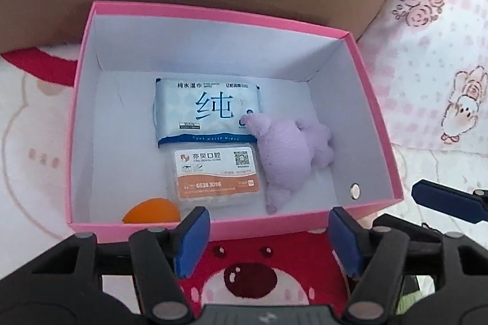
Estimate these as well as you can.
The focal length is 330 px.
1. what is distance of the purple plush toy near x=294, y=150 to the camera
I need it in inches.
Maybe 13.7 in.
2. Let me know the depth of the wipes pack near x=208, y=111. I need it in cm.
Somewhere near 35.5 cm.
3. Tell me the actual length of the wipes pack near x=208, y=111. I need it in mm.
It's 115 mm long.
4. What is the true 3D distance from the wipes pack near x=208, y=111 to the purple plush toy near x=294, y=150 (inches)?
4.0 in
